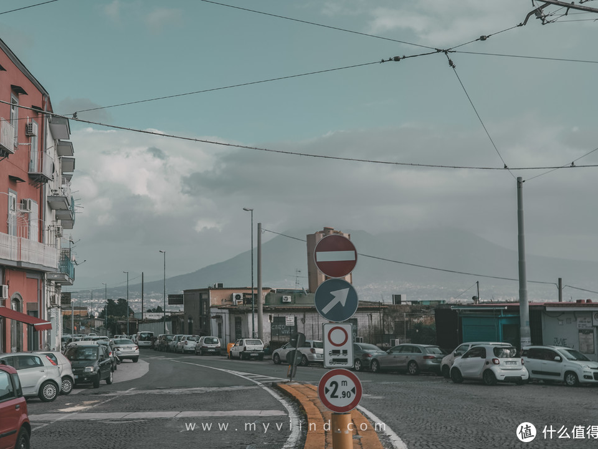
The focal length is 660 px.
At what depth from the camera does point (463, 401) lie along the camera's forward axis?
17668 mm

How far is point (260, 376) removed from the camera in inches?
1112

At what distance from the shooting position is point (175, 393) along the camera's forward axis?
799 inches

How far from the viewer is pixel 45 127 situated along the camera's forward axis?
3608 centimetres

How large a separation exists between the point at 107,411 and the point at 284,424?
16.7ft

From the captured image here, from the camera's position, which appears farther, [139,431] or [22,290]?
[22,290]

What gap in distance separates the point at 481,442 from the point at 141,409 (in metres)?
8.69

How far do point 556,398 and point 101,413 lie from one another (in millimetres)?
12103

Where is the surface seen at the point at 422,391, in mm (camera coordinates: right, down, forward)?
(3863, 5209, 20815)

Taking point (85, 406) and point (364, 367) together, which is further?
point (364, 367)

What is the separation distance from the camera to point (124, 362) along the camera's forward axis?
48.1m

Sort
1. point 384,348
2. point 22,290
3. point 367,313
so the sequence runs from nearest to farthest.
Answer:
point 22,290
point 384,348
point 367,313

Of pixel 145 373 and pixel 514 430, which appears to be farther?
pixel 145 373

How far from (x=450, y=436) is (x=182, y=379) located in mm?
17167

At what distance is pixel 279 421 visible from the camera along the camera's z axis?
1370 cm

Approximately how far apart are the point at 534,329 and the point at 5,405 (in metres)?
29.3

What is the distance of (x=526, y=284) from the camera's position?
27786 mm

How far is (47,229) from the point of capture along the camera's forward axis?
3943 cm

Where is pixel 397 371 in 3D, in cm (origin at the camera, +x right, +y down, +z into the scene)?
(490, 734, 3329)

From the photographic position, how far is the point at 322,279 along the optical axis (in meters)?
10.0

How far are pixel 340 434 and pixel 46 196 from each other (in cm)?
3339

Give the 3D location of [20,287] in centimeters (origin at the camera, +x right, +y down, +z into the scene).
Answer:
(-1329, 299, 3138)

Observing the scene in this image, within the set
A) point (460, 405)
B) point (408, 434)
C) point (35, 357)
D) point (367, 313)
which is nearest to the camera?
point (408, 434)
